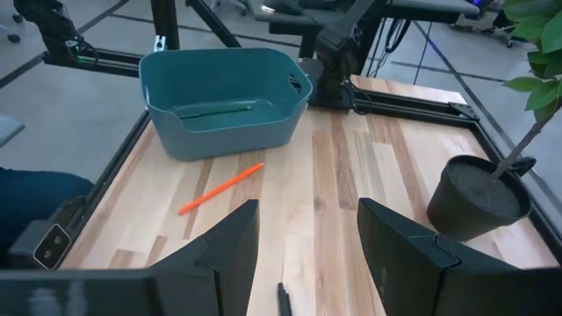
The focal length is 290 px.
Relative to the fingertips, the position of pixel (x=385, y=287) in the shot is lower.
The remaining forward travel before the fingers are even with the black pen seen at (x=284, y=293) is 181 mm.
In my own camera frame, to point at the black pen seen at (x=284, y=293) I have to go down.
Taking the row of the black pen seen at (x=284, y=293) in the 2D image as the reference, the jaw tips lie above it.
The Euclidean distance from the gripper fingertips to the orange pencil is 393 mm.
